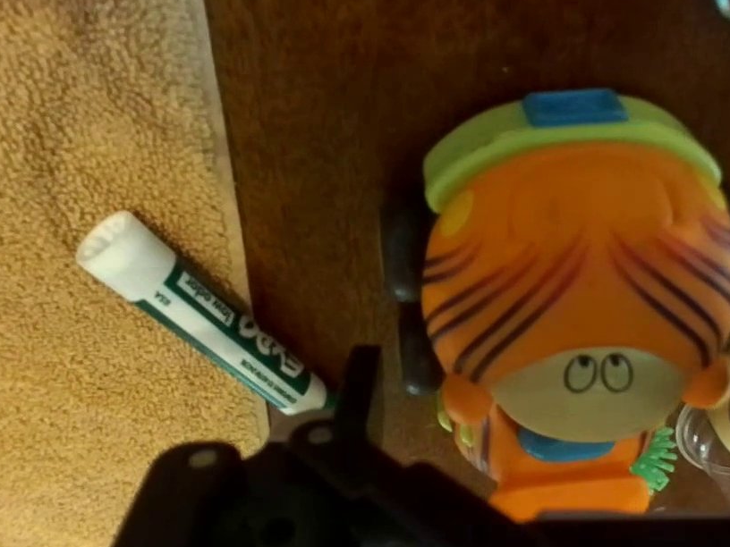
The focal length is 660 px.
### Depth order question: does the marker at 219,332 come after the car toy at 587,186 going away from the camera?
Yes.

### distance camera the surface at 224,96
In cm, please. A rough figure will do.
It's roughly 16 centimetres from the lens.

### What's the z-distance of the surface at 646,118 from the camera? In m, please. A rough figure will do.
Approximately 0.14 metres.

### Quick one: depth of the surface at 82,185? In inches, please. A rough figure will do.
7 inches.

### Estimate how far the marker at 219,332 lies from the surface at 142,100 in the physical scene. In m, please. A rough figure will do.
About 0.07 metres.

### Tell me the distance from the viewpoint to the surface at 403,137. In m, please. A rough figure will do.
The surface at 403,137 sits about 0.17 metres away.

